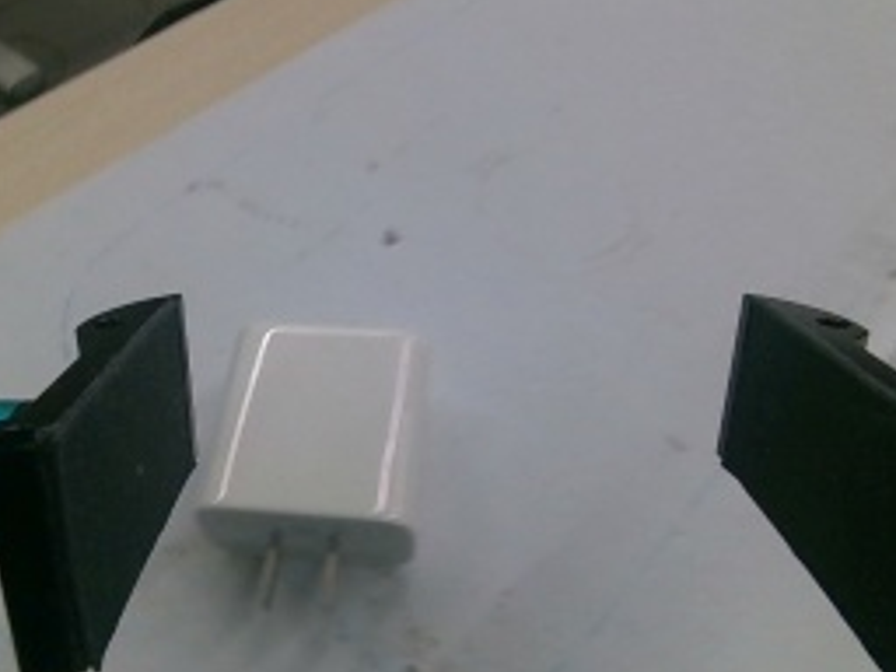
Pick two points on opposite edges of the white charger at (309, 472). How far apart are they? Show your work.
Real span: about 5.2 cm
Opposite edges: (304, 553), (319, 326)
Span in the image = sqrt((319 - 304)^2 + (553 - 326)^2) = 227 px
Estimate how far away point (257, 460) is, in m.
0.159
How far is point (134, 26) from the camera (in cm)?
153.4
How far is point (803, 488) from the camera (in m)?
0.091
